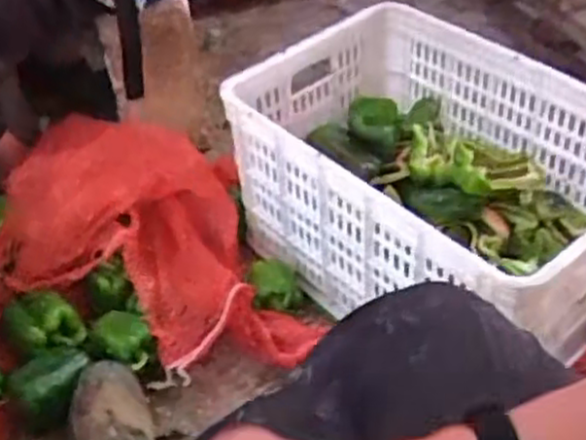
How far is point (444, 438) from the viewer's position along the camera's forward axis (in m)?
0.402

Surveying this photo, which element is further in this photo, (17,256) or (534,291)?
(17,256)

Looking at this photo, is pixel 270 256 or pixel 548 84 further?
pixel 270 256

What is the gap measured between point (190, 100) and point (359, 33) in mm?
413

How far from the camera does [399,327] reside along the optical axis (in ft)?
1.941

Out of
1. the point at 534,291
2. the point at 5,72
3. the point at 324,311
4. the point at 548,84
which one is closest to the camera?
the point at 534,291

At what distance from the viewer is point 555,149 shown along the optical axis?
101.4 centimetres

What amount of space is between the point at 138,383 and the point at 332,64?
52.1cm

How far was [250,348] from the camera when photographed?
100.4cm

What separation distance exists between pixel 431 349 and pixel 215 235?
23.25 inches

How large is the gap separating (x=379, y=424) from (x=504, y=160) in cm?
56.6

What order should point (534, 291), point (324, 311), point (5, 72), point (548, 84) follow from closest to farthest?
point (534, 291) → point (548, 84) → point (324, 311) → point (5, 72)

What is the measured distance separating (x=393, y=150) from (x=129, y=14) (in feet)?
1.471

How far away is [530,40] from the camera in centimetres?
143.6

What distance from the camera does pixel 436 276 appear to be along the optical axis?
32.12 inches

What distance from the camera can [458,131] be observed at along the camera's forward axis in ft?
3.677

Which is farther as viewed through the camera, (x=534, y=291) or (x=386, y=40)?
(x=386, y=40)

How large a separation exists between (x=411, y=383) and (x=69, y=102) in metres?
1.087

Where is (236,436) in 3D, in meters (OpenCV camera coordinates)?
(-0.031, 0.120, 0.419)

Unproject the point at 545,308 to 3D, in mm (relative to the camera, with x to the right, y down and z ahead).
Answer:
(268, 93, 792)

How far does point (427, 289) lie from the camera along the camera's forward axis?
2.071 feet

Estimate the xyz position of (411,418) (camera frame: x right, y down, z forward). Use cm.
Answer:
(9.0, 15.0, 56.8)

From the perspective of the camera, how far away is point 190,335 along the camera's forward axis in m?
1.004
